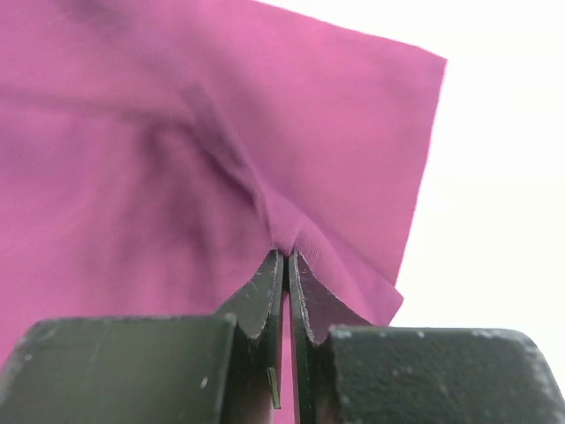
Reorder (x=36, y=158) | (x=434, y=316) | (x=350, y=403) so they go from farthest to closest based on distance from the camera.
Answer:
(x=434, y=316)
(x=36, y=158)
(x=350, y=403)

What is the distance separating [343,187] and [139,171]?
129 millimetres

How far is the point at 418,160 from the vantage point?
9.56 inches

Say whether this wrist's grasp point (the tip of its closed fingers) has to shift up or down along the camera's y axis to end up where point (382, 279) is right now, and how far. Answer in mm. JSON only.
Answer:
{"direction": "down", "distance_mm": 27}

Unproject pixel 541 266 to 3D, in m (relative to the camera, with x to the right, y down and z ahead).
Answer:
(0.214, 0.041, 0.291)

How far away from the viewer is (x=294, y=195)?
0.229 m

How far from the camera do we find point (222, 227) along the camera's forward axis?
22.1 cm

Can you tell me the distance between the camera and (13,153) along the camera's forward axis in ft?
0.620

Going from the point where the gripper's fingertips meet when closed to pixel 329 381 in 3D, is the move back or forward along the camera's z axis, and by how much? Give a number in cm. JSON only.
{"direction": "back", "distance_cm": 11.5}

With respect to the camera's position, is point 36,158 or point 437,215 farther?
point 437,215

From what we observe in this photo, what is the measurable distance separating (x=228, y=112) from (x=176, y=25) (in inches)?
2.20

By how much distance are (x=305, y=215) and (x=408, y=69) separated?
4.60 inches

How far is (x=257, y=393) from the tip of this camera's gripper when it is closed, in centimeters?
9.3

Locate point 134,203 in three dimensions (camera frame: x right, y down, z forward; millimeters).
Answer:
(-93, -8, 207)

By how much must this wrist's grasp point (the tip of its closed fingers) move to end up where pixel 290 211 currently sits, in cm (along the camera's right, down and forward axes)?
(0.2, -2.2, 7.9)

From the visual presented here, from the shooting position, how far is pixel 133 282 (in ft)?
0.707

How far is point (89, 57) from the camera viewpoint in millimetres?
187

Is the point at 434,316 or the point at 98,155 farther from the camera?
the point at 434,316

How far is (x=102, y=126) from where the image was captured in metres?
0.195

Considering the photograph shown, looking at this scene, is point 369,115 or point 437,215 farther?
point 437,215

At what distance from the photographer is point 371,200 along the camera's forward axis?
240 millimetres

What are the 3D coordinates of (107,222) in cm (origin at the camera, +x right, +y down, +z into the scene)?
(-10.8, 0.3, 20.5)

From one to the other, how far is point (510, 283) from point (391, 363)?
315 millimetres

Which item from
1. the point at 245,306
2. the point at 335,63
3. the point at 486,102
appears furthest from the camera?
the point at 486,102

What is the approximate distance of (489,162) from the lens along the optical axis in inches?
10.12

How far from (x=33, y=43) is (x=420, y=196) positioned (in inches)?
9.92

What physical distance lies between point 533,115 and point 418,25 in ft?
0.381
